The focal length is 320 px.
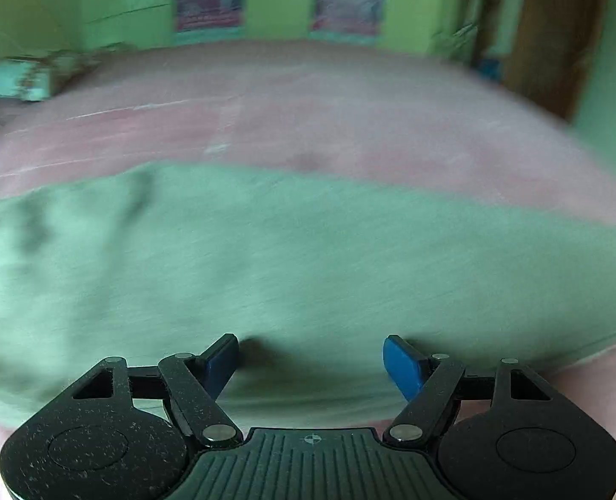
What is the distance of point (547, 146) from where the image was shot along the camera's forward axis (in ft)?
1.487

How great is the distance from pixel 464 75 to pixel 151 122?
0.972 m

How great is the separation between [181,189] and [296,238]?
4.47 inches

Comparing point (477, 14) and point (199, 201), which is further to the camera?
point (477, 14)

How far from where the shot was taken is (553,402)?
0.189 feet

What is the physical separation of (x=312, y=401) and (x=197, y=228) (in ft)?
0.483

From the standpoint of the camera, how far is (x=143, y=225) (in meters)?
0.222

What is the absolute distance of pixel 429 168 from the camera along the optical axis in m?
0.329

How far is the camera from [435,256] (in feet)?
0.705

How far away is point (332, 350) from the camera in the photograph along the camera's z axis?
0.157 metres

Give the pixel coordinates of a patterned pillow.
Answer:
(20, 79)

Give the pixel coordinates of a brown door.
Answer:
(547,43)

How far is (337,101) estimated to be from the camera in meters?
0.456

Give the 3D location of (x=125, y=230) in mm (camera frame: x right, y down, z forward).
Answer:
(-140, -17, 217)

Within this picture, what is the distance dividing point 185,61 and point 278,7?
103.9 cm

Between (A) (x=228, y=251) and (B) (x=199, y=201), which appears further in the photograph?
(B) (x=199, y=201)

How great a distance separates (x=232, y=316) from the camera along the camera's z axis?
16.9 centimetres

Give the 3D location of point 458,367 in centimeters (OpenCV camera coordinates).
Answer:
(4.8, 3.7, 8.8)
